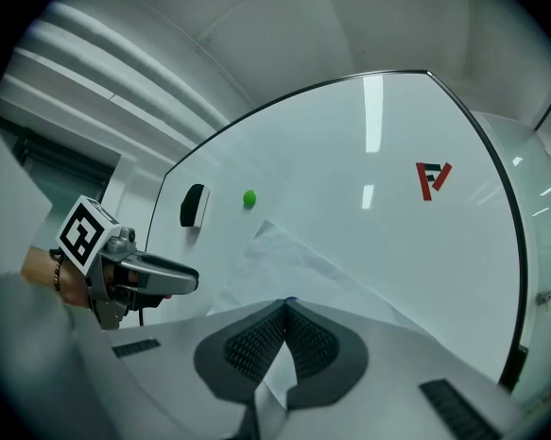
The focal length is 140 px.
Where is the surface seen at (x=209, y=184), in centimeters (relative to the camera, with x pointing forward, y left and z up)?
(37.9, 18.5, 10.0)

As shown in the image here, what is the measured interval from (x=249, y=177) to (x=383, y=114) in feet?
0.93

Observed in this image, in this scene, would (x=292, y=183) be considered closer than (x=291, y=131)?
Yes

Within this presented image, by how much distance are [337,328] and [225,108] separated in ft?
6.11

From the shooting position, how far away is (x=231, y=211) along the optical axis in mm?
293

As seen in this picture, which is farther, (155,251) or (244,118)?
(155,251)

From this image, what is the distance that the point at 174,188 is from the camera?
1.815 feet

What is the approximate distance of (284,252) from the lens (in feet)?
0.67

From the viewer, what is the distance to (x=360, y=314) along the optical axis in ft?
0.42

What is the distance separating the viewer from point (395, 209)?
14.3 centimetres

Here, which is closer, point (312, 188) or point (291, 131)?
point (312, 188)

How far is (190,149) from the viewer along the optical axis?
3.110 feet

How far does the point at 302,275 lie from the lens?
0.589ft

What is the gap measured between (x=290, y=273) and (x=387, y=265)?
0.403 feet

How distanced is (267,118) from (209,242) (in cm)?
34.3

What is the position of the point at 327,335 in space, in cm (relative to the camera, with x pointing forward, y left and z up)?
(5.9, -2.7, -6.1)

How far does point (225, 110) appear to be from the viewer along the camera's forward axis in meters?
1.30

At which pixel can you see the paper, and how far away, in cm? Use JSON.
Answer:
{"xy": [296, 258], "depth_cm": 19.2}
